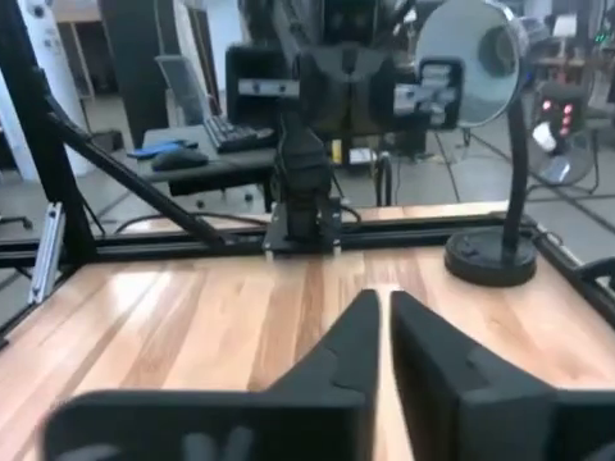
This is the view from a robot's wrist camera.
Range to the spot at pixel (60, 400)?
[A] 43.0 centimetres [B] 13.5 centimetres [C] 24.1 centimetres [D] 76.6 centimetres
A
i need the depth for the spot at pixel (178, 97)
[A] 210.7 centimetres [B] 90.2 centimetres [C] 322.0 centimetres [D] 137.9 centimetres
C
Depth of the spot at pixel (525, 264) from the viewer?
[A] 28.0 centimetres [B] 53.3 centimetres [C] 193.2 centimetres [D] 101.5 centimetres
B
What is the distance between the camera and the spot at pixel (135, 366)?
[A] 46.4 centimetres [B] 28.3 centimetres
A
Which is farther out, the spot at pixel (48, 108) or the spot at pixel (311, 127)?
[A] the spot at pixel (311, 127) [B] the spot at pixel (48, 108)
B
